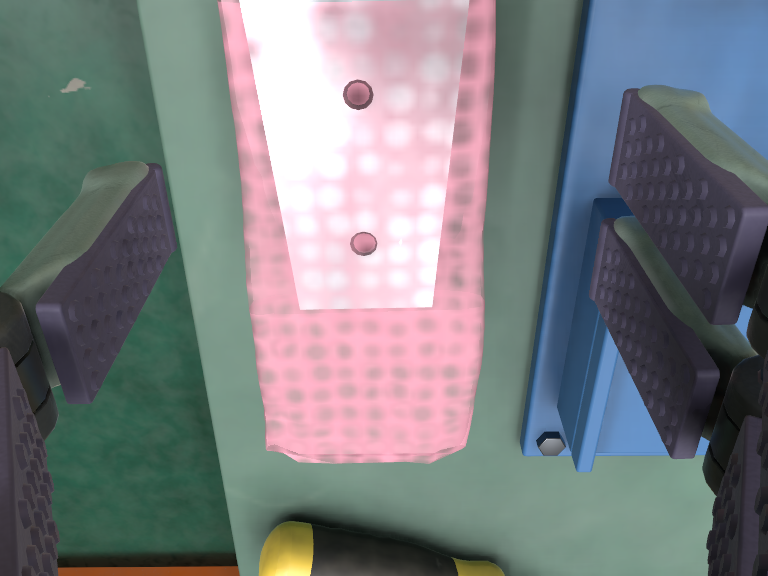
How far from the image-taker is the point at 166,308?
123.2cm

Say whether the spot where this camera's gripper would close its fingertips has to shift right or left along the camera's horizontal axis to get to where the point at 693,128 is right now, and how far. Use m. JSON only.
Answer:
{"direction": "right", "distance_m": 0.046}

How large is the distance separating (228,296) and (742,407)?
6.54 inches

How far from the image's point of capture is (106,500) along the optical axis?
149.9 centimetres

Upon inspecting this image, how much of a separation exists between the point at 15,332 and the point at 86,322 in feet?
0.041

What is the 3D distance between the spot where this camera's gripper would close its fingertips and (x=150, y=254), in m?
0.043

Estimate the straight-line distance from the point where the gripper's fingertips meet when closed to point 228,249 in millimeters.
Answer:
103

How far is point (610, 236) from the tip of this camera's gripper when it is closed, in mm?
44

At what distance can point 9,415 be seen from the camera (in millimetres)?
79

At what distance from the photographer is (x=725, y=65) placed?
18.4cm

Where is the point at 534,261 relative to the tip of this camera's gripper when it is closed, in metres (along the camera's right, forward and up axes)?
(0.046, 0.095, -0.002)

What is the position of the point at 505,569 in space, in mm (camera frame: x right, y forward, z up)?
(52, 310, -121)

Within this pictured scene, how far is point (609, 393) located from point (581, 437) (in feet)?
0.063

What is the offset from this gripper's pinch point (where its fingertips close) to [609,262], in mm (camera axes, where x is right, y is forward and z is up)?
(43, 9, -5)

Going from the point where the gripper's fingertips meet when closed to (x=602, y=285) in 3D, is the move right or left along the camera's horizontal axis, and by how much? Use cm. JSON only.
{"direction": "right", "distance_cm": 4.3}

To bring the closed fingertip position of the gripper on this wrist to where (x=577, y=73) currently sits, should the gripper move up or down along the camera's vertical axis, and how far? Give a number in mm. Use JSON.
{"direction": "up", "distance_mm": 46}

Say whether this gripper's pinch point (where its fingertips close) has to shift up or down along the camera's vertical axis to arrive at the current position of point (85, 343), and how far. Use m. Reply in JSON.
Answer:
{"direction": "down", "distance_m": 0.018}

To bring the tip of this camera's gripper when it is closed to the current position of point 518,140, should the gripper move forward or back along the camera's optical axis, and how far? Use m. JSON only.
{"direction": "forward", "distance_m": 0.073}

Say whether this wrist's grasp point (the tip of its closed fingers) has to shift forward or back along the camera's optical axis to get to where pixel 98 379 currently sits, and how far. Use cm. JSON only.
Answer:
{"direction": "back", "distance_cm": 2.4}

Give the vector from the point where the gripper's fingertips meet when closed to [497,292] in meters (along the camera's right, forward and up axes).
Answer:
(0.036, 0.101, -0.011)
